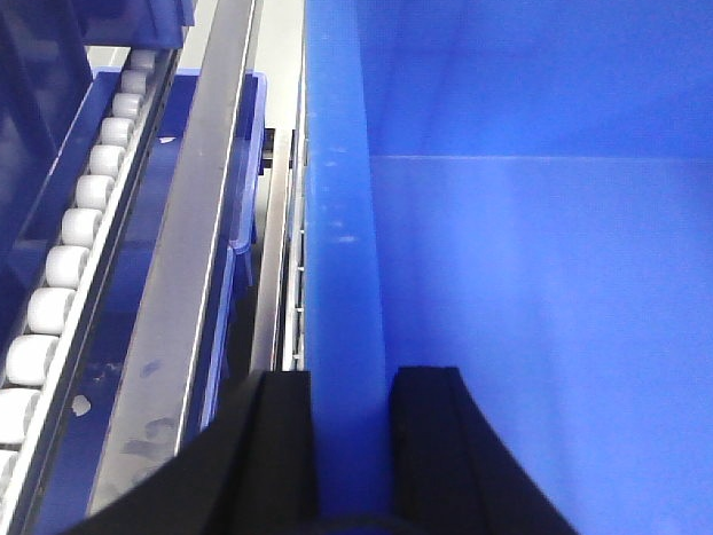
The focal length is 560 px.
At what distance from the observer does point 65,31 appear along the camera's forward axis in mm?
405

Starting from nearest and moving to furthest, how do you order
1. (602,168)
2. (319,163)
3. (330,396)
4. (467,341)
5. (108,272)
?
(330,396) < (319,163) < (467,341) < (602,168) < (108,272)

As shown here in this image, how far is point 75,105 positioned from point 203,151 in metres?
0.120

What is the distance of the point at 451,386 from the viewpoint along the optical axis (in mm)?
102

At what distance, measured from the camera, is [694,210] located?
0.335 metres

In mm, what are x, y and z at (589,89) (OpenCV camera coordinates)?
(120, -92, 293)

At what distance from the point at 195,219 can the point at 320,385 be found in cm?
28.7

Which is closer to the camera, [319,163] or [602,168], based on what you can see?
[319,163]

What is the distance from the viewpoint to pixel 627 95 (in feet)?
0.987

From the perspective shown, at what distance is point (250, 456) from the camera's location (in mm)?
89

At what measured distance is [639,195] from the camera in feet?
1.064

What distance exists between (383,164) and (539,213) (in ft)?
0.301

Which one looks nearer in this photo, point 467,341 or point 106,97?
point 467,341

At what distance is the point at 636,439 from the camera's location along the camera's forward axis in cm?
26.9

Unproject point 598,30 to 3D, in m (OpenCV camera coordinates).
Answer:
(0.111, -0.109, 0.259)

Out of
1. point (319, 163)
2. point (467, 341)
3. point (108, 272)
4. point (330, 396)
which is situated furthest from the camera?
point (108, 272)

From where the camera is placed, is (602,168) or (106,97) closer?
(602,168)

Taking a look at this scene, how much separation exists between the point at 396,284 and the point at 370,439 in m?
0.200

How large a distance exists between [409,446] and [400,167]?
25.2cm

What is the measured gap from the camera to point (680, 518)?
0.270 meters

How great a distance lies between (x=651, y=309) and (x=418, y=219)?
127 mm

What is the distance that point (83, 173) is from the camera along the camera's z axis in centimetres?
44.1

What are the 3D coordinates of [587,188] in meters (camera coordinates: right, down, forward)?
(0.129, -0.045, 0.321)
